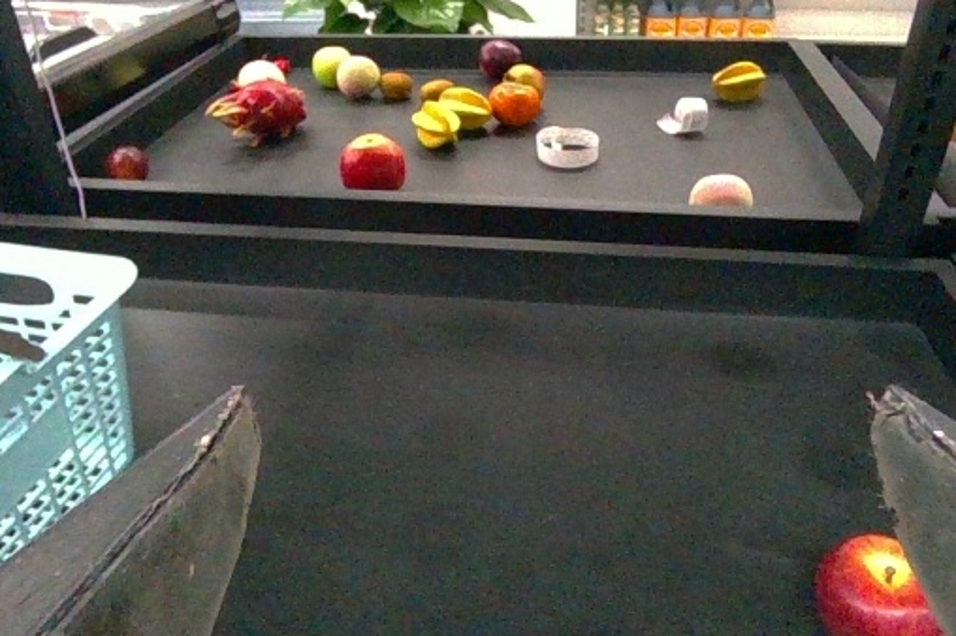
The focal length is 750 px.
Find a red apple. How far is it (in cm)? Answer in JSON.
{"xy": [883, 601], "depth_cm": 46.5}
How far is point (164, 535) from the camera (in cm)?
7.5
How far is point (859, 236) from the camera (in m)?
0.82
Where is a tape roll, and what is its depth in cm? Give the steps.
Position in the image: (567, 145)
Endpoints: (535, 148), (599, 148)
Span in the image = 599 - 535 = 64 px
Actual span ~ 9.8 cm
Depth = focal length * actual span / span in the image = 750 * 9.8 / 64 = 114.8 cm
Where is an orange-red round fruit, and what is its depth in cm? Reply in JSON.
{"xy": [516, 106], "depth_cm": 126.2}
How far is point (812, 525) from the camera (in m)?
0.58
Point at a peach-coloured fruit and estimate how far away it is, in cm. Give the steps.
Position in the image: (723, 192)
Endpoints: (691, 190), (751, 190)
Span in the image = 751 - 691 = 60 px
Actual span ~ 7.5 cm
Depth = focal length * actual span / span in the image = 750 * 7.5 / 60 = 93.8 cm
